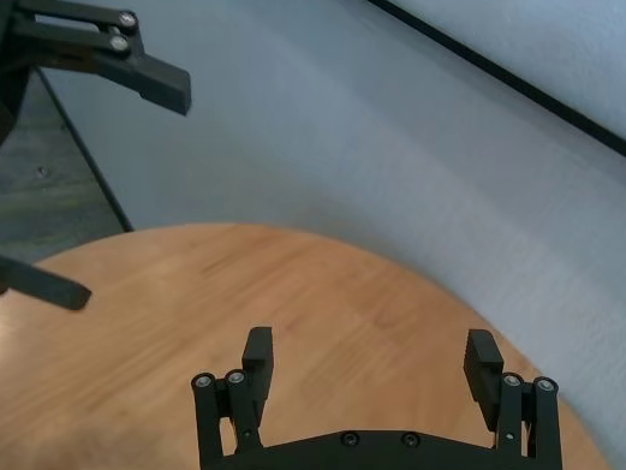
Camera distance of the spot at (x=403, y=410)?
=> ~416 mm.
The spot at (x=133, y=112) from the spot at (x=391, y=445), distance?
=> ~1362 mm.
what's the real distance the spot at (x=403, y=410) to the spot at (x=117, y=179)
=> ~1392 mm.
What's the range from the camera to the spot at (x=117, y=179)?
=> ~1564 mm.
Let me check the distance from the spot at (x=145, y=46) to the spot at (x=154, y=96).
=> ~1103 mm.
